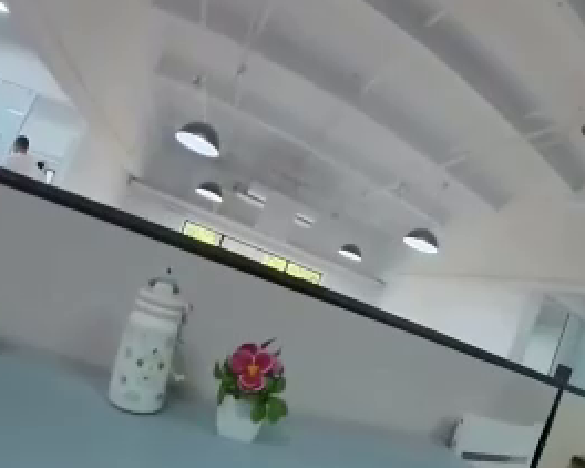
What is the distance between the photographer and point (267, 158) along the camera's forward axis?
629.9 centimetres

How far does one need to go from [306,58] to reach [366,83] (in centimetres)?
75.9

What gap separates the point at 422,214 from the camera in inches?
229.10

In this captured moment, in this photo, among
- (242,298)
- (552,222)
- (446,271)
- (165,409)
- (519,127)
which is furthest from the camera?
(446,271)

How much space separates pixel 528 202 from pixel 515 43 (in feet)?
8.188

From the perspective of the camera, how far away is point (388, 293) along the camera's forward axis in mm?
5977

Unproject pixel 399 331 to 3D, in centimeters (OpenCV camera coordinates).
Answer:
(22.4, 20.6, 68.8)

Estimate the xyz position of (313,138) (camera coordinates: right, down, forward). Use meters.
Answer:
(0.269, -1.440, 5.460)

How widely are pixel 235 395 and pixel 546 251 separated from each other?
4450mm

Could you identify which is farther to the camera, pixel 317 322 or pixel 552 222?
pixel 552 222

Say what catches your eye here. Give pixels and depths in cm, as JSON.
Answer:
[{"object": "white jar", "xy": [145, 347], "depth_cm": 46.1}]

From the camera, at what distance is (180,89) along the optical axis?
5185 millimetres

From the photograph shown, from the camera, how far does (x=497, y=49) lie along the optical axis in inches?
109.32

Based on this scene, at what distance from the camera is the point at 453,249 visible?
16.916ft

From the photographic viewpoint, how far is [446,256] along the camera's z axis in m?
5.245

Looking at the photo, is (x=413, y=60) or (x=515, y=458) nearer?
(x=515, y=458)

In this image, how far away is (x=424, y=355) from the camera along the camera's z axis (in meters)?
0.692

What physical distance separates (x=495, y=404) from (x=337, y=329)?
0.530m
